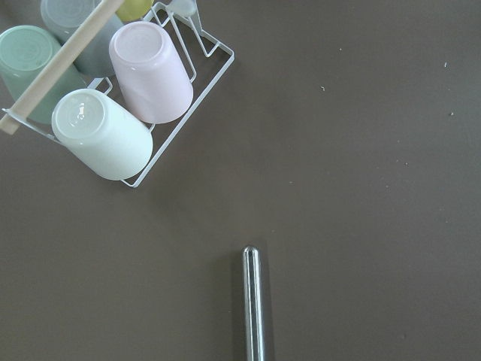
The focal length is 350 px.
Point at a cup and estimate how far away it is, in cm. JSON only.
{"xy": [104, 135], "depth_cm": 30.9}
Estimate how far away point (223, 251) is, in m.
0.451
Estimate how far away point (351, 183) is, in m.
0.463
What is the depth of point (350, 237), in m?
0.453
